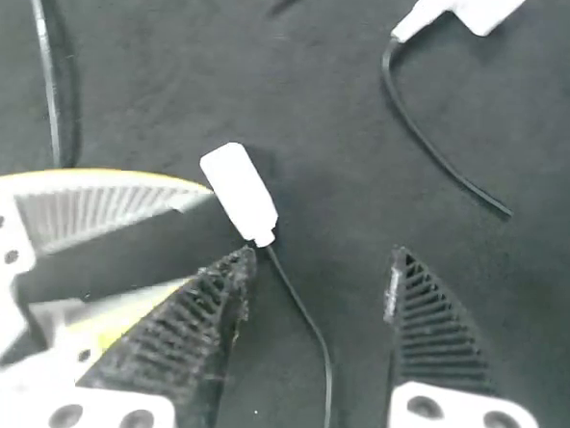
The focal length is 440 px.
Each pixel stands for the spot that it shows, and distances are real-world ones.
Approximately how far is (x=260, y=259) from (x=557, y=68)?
0.199 meters

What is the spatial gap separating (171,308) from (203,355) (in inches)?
0.58

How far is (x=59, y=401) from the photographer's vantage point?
73 mm

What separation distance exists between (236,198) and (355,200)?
0.070 m

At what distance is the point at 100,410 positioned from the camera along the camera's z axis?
2.82 inches

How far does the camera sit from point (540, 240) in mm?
250

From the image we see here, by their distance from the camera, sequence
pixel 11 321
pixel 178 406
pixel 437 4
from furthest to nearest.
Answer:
1. pixel 437 4
2. pixel 11 321
3. pixel 178 406

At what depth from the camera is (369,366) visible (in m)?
0.254

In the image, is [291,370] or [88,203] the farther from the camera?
[291,370]

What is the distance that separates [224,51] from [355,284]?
0.152m

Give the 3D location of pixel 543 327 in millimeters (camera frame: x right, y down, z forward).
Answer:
(147, 64, 252)

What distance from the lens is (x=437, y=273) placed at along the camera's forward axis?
0.251 metres

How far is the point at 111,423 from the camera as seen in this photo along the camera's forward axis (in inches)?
2.76

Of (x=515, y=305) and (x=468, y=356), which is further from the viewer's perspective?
(x=515, y=305)

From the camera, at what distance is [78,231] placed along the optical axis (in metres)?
0.136

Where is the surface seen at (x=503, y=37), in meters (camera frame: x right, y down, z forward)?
(0.122, -0.099, 0.244)

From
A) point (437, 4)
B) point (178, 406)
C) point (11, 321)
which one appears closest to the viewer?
point (178, 406)

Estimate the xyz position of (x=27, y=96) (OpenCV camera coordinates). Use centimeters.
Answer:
(-14.6, -6.6, 24.8)

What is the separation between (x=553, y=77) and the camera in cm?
24.5

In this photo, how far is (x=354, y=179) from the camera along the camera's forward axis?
24.9cm

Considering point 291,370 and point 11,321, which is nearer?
point 11,321

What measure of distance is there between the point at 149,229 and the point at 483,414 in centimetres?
21.0

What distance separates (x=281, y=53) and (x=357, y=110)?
5.4cm
